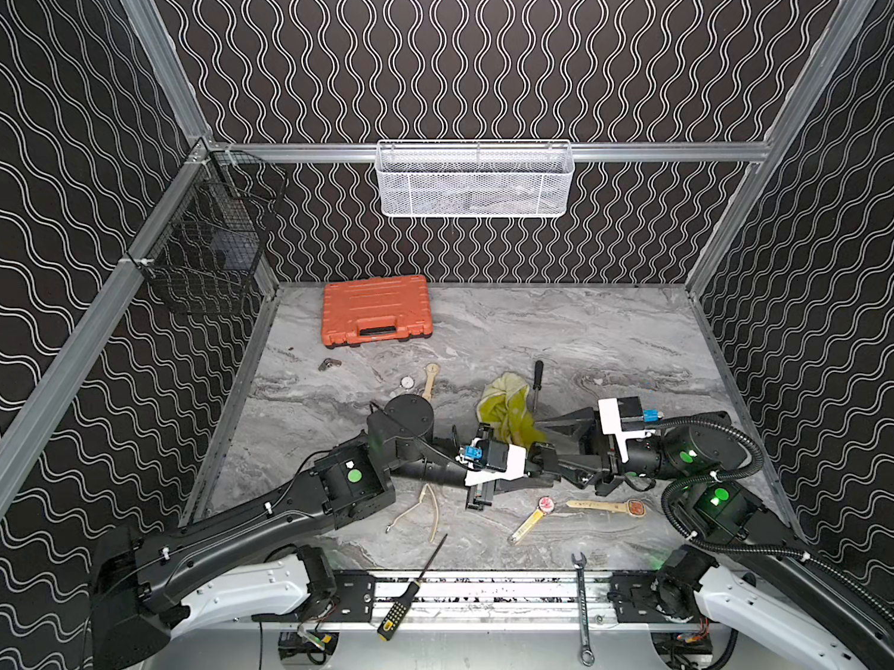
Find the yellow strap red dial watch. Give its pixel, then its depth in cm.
(546, 505), 85.7 cm
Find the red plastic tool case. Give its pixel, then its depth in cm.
(396, 309), 111.7 cm
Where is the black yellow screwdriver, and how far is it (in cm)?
(395, 617), 72.0 cm
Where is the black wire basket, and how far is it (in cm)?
(203, 251), 96.3 cm
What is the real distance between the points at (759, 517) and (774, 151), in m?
0.785
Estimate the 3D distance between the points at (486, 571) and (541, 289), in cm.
72.1
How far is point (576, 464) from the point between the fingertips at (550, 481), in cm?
4.0
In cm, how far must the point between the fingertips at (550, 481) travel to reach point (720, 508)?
20.2
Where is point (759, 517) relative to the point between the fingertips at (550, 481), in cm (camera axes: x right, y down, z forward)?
24.0, 3.2, -2.9
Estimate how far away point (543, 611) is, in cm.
75.4
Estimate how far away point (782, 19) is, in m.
0.783
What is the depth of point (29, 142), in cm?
55.3
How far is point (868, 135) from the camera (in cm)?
73.1
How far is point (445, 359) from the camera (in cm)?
108.3
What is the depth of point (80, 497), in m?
0.646
